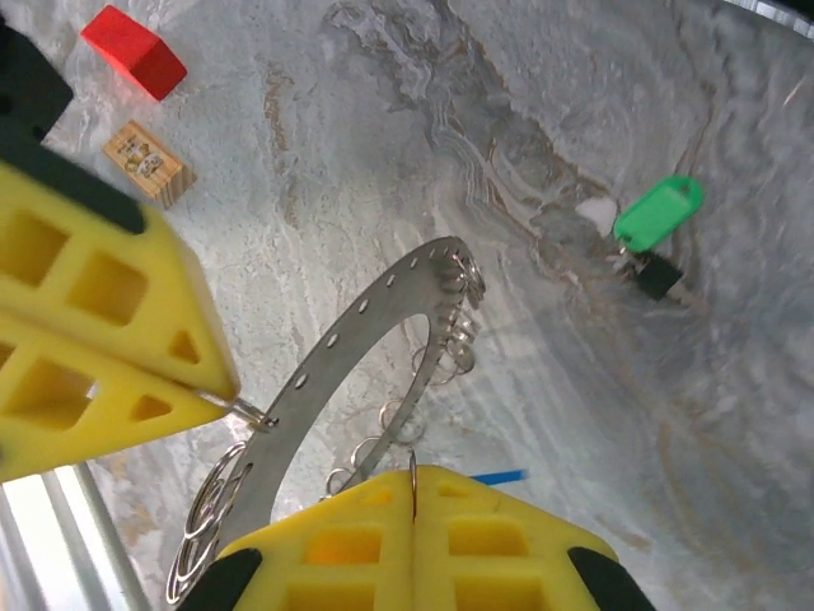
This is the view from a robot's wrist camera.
If the robot picked up the red block located at (134, 52), which way would it have to carry it in the image to reach the small wooden block located at (148, 161), down or up?
Answer: down
Does the red block located at (134, 52) need to be pushed right or left to be horizontally centred in the photo?
Answer: right
Based on the photo, is the small wooden block located at (148, 161) narrow enough to grip with fingers that open to 3.8 centimetres?
Answer: yes
